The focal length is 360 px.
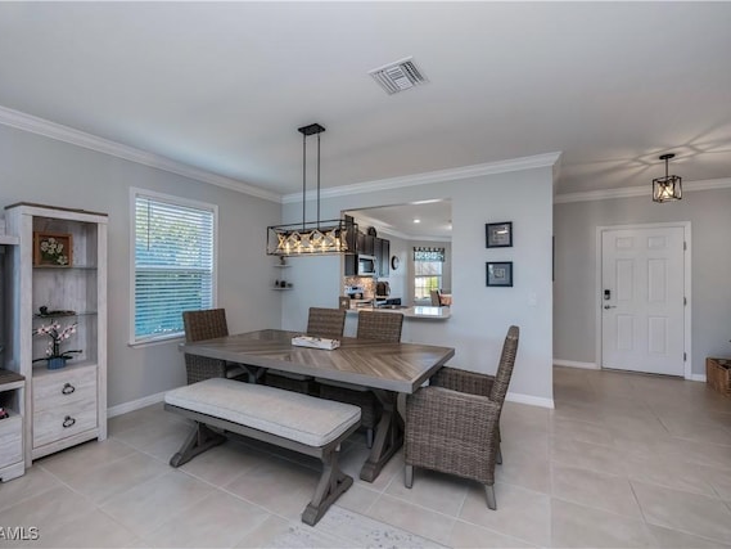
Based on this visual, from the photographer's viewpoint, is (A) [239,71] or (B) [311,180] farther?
(B) [311,180]

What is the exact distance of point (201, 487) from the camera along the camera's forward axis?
227 centimetres

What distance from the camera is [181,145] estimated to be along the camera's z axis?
3.40 m

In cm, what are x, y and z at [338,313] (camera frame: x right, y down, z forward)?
(-29, 41, 372)

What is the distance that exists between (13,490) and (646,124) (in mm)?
5252

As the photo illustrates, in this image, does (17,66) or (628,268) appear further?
(628,268)

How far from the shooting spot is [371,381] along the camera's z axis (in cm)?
215

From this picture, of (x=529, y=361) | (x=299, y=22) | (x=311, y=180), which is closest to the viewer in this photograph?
(x=299, y=22)

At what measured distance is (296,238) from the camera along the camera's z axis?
3.21m

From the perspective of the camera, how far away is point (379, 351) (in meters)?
2.86

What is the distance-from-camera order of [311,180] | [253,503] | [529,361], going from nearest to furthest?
[253,503], [529,361], [311,180]

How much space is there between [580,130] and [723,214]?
3290 mm

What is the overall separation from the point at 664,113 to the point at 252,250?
451 cm

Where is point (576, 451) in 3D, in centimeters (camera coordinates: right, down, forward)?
(163, 138, 278)

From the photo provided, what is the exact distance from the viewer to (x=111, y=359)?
133 inches

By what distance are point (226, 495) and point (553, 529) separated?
1893 millimetres

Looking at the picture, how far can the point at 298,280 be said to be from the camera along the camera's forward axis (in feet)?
17.4

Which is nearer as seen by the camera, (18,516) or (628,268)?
(18,516)

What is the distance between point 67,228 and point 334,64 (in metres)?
2.62

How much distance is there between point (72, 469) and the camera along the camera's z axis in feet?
7.96

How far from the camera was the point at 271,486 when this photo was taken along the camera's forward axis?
7.55ft

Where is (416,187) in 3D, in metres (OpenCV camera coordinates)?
(0.64, -1.09, 4.44)

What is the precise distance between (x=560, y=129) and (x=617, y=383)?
342 centimetres
